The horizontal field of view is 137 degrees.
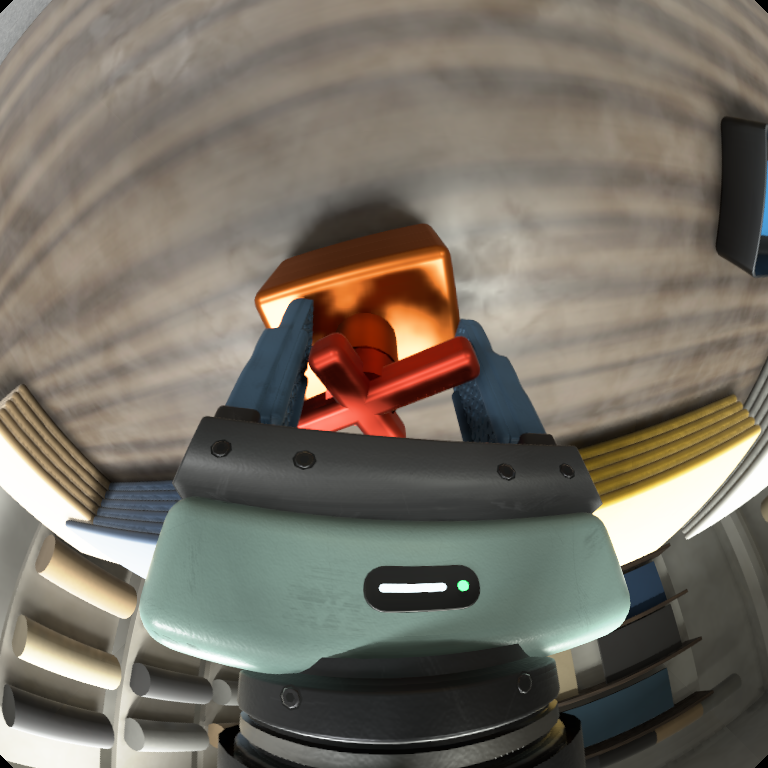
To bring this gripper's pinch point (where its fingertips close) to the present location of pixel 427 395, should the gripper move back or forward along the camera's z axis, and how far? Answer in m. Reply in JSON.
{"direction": "back", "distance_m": 0.039}

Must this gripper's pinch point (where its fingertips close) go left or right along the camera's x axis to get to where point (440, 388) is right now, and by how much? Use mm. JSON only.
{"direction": "right", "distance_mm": 19}

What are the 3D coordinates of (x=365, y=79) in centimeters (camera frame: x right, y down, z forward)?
(-1.0, -16.1, 11.6)

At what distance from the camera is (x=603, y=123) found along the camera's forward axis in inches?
4.70

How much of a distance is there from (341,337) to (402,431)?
0.155 ft

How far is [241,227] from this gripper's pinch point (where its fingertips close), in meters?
0.114

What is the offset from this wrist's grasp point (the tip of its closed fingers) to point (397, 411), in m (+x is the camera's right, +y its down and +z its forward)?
(0.011, 0.047, 0.117)

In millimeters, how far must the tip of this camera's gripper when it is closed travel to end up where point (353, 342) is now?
30

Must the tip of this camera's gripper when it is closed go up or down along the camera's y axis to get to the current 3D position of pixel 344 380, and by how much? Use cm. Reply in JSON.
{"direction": "down", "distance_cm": 2.3}

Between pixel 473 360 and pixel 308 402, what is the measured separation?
6.5 centimetres

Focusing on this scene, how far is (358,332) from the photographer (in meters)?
0.131

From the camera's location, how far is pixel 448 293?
0.139m

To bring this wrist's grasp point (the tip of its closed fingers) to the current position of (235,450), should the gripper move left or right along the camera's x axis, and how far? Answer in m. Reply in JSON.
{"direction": "left", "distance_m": 0.030}

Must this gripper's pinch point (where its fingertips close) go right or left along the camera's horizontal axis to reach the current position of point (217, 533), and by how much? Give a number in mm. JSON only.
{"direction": "left", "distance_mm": 28}

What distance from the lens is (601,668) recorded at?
5.316 feet

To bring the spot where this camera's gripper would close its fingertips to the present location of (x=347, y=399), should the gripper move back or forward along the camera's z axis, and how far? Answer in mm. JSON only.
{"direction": "back", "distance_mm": 39}

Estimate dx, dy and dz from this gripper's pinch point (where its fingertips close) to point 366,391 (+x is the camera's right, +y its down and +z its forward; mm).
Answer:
(-6, 27, -40)

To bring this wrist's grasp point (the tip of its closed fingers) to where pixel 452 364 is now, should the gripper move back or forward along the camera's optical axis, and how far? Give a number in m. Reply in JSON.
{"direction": "back", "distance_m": 0.048}

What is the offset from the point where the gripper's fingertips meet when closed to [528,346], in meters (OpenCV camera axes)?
(0.111, -0.005, 0.077)
